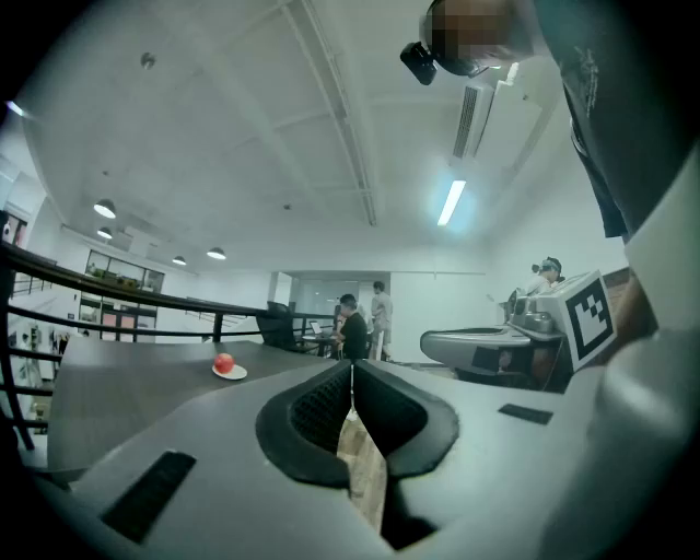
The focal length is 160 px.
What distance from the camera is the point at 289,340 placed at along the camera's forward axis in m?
1.611

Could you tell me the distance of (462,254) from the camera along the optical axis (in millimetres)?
3577

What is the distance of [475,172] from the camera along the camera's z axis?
2.147 meters

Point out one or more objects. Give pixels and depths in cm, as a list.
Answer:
- apple [223,363]: 51.6 cm

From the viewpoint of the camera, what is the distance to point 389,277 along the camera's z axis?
161.06 inches

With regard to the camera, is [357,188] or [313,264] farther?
[313,264]

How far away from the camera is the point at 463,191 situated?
2.666 metres

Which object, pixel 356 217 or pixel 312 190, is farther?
pixel 356 217

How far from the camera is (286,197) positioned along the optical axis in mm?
3525

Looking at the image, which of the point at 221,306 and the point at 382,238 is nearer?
the point at 221,306

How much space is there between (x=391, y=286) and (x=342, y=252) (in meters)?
1.480

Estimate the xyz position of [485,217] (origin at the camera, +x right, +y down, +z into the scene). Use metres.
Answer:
(3.237, -1.471, 3.182)

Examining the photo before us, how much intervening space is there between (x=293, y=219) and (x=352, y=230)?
1.749m

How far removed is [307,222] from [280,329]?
3.661 m

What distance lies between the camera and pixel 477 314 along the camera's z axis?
3.278 meters

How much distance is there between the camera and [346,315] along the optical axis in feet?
7.548

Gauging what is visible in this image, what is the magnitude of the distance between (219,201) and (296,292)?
3.828 metres

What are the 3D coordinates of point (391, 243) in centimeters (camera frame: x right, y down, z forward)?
(101.6, -87.0, 398.6)
